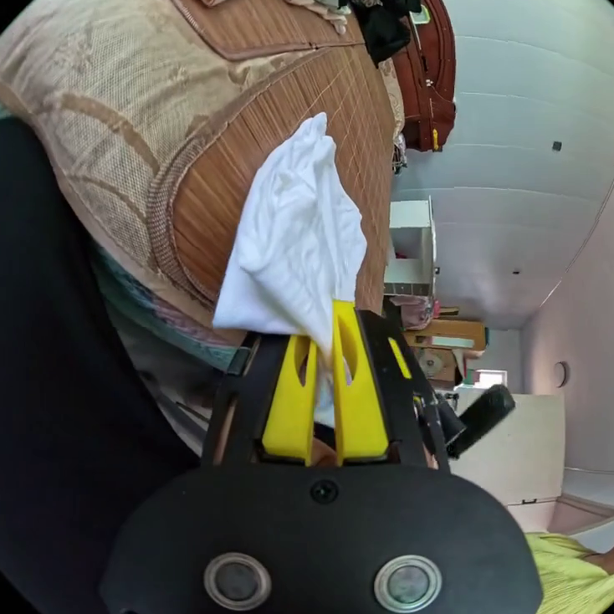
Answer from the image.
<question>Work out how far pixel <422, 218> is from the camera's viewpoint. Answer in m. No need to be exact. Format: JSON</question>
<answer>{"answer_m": 2.04}</answer>
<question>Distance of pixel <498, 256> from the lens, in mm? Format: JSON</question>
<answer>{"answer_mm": 2872}</answer>
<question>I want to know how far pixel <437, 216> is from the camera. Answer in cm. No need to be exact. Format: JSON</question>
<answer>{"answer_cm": 271}</answer>
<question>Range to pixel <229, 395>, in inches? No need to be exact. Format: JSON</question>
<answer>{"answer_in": 3}</answer>
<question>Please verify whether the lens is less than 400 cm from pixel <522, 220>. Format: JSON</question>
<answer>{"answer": true}</answer>
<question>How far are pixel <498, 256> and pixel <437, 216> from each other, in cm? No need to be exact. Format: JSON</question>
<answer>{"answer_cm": 132}</answer>
